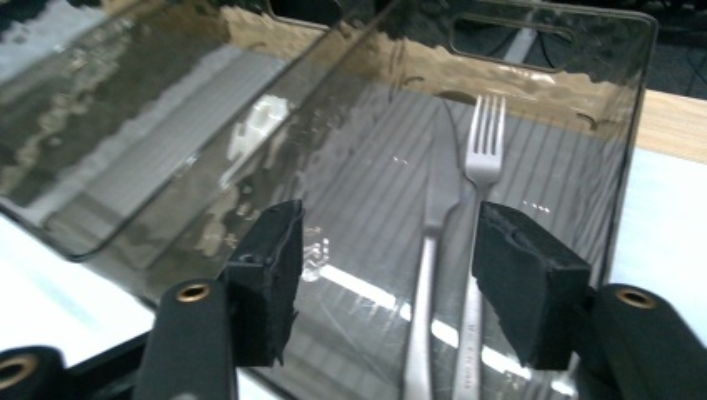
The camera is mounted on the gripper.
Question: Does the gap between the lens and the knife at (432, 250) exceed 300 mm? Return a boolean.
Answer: False

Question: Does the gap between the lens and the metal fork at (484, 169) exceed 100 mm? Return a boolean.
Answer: True

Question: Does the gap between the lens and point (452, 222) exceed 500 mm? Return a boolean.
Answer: False

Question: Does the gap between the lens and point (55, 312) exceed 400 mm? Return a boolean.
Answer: False

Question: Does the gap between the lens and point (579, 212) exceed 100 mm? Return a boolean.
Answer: True

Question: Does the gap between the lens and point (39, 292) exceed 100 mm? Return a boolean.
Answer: True

